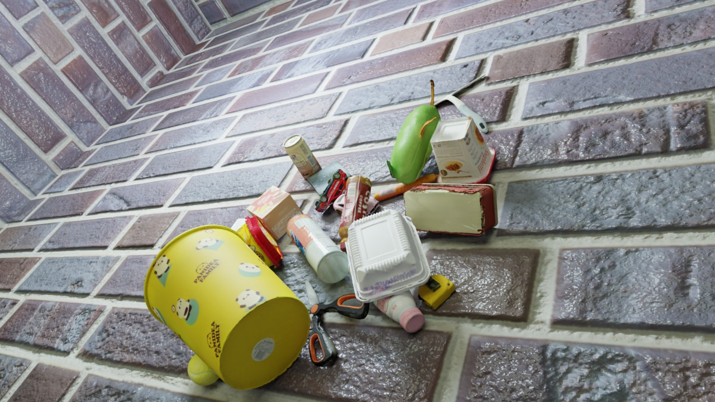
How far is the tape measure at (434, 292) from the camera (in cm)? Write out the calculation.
Edge pixels: (425, 303), (449, 280)
Actual size: about 5.9 cm
Apparent size = sqrt((449 - 425)^2 + (303 - 280)^2) = 33 px
Focal length: about 510 px
Distance from the camera = focal length * actual size / apparent size = 510 * 5.9 / 33 = 91.2 cm
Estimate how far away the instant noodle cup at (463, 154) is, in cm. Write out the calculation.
Edge pixels: (464, 116), (464, 183)
Actual size: about 14.0 cm
Apparent size = 183 - 116 = 67 px
Distance from the camera = focal length * actual size / apparent size = 510 * 14.0 / 67 = 106.6 cm
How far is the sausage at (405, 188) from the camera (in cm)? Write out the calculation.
Edge pixels: (373, 198), (438, 175)
Actual size: about 15.5 cm
Apparent size = sqrt((438 - 373)^2 + (198 - 175)^2) = 69 px
Distance from the camera = focal length * actual size / apparent size = 510 * 15.5 / 69 = 114.6 cm
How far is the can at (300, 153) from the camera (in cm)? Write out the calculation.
Edge pixels: (289, 137), (313, 174)
Actual size: about 12.1 cm
Apparent size = sqrt((313 - 289)^2 + (174 - 137)^2) = 44 px
Distance from the camera = focal length * actual size / apparent size = 510 * 12.1 / 44 = 140.2 cm
